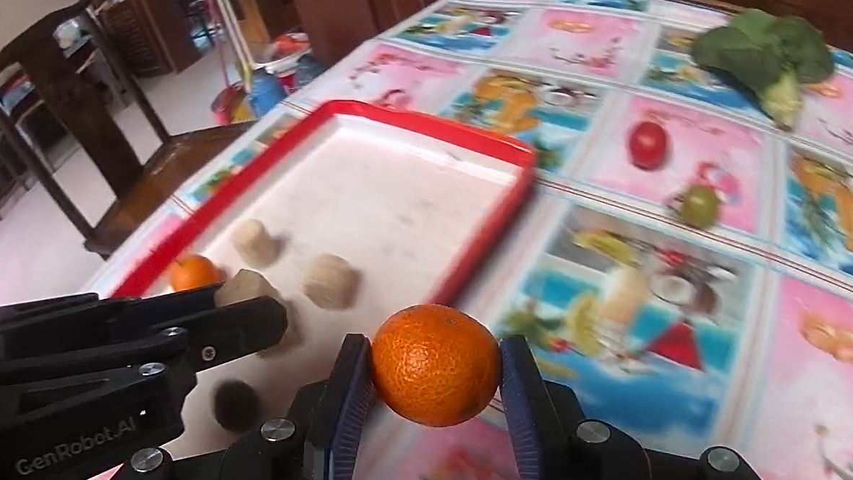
Toward the beige chunk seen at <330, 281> in the image: is the tray seen at <411, 196> moved up or down?

down

Does the beige chunk measure narrower than 0.016 m?

no

